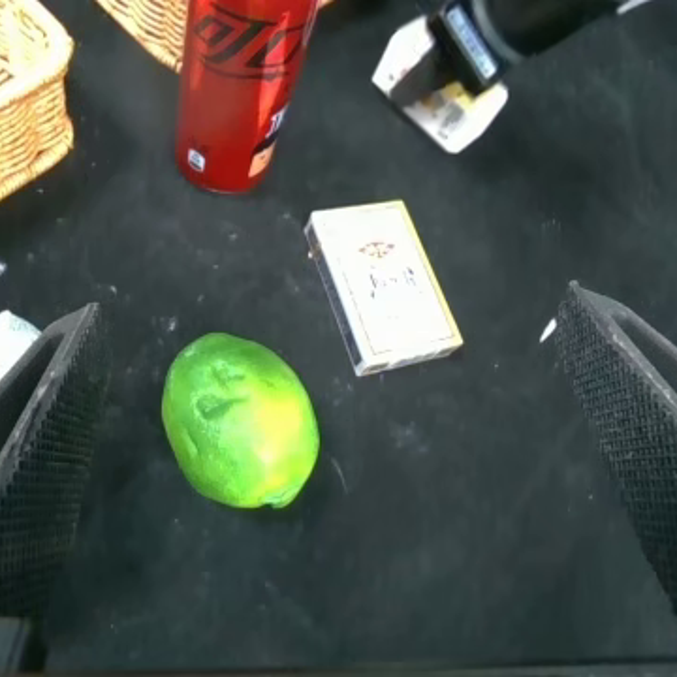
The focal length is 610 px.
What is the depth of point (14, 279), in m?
0.307
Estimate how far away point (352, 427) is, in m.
0.322
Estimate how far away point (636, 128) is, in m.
0.487
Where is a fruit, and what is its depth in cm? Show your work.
Pixel: (239, 420)
Endpoints: (240, 337), (240, 508)
Span in the image = 508 - 337 = 171 px
Actual span ≈ 7.3 cm
Distance = focal length * actual span / span in the image = 610 * 7.3 / 171 = 26.0 cm
